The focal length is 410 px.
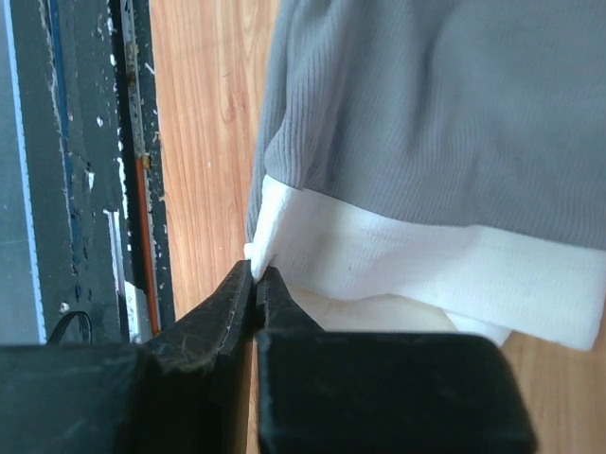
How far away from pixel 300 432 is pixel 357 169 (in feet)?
0.43

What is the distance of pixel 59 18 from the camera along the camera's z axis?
288 mm

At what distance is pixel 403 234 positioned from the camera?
0.499 feet

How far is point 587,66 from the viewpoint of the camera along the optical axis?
0.14 metres

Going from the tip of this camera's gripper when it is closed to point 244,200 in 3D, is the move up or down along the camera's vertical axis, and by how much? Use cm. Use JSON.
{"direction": "up", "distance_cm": 3.2}

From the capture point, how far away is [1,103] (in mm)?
334

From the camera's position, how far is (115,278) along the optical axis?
286 millimetres

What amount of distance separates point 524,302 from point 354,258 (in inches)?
2.59

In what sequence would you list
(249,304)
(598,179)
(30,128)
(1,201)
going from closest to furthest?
(249,304) < (598,179) < (30,128) < (1,201)

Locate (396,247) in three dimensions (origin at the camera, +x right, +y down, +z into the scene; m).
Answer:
(0.034, 0.008, 0.153)

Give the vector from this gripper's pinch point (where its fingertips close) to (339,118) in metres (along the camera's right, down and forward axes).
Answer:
(0.030, -0.058, 0.004)

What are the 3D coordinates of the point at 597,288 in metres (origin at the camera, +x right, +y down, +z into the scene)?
(0.105, 0.022, 0.152)

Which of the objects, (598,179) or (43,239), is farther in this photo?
(43,239)

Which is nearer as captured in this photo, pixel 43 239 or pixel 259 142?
pixel 259 142

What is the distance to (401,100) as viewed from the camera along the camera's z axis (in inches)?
6.02

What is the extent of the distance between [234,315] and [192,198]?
163mm

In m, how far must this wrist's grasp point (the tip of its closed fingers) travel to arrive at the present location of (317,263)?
0.02

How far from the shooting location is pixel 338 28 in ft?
0.49

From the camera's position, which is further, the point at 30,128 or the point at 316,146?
the point at 30,128

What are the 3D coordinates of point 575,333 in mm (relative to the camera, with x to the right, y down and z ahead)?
(100, 39, 156)

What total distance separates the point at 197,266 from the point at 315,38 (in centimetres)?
15.2

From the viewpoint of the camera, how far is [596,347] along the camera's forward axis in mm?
157

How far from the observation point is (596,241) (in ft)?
0.49

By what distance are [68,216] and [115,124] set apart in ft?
0.28

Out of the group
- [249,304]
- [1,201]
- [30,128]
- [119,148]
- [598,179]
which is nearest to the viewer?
[249,304]

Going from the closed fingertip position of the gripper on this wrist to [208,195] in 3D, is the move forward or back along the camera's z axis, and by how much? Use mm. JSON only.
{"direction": "forward", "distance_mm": 89}

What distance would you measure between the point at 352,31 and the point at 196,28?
121 millimetres
